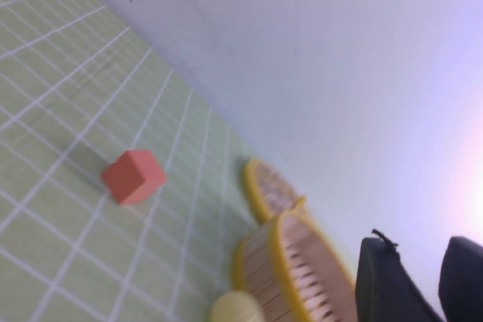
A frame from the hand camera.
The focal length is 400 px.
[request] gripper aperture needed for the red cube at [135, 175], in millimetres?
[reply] approximately 50 mm
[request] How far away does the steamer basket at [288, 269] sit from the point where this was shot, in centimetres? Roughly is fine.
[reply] approximately 40 cm
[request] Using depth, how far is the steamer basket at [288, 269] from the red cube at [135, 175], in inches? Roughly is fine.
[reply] approximately 7 in
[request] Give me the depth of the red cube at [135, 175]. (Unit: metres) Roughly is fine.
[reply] approximately 0.35 m
